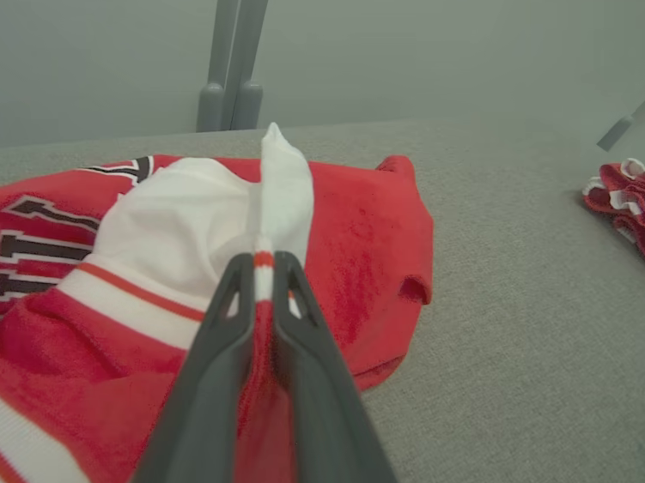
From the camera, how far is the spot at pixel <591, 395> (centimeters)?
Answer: about 29.8 centimeters
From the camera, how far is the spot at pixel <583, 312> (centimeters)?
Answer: about 34.9 centimeters
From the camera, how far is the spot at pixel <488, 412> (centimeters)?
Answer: about 25.9 centimeters
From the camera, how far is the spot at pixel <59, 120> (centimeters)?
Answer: about 56.0 centimeters
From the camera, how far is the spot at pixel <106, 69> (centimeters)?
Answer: about 54.4 centimeters
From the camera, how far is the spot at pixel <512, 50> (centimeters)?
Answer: about 92.2 centimeters
